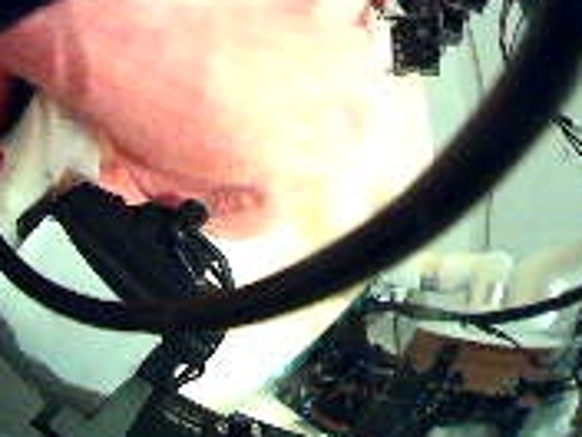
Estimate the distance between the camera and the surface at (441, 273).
0.530 m.
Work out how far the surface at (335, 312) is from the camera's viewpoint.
0.480 m.
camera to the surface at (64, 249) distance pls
0.173 m.
